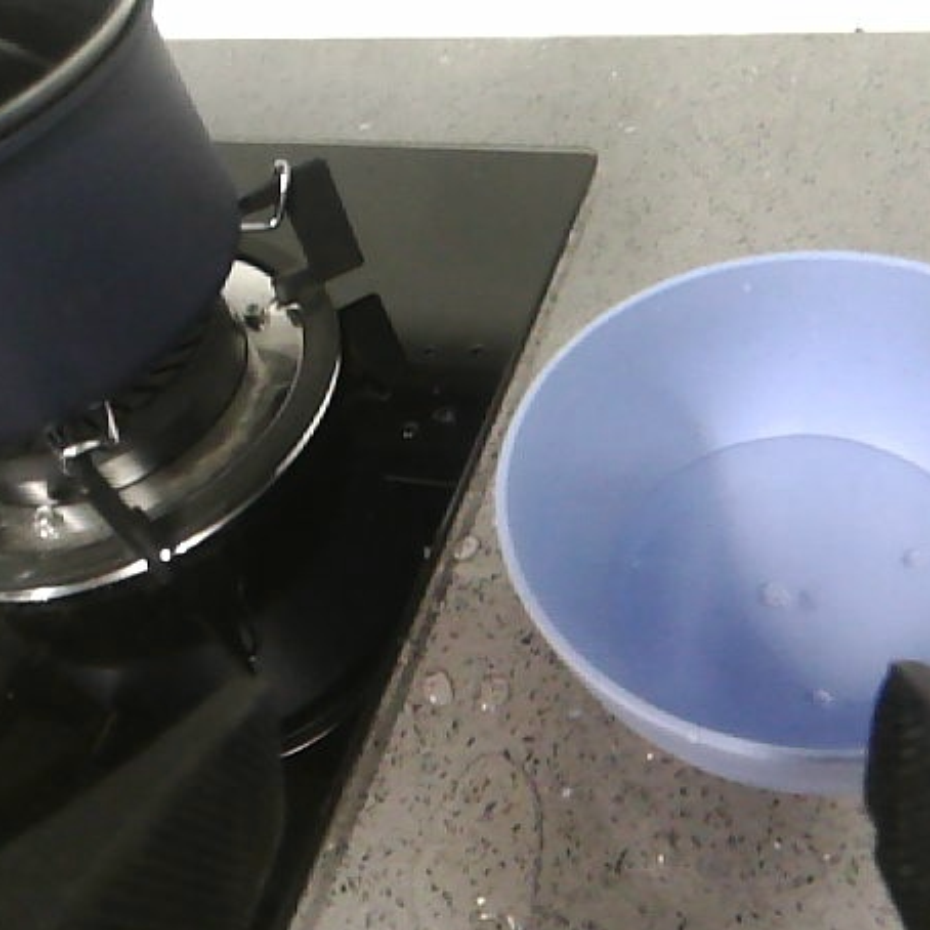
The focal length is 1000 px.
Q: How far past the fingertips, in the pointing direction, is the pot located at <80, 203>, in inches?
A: Around 6.7 in forward.
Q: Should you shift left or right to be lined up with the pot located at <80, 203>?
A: That's left.
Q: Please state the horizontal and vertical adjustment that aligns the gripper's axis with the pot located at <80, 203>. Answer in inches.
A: It's 5.0 in left and 1.7 in up in the gripper's frame.
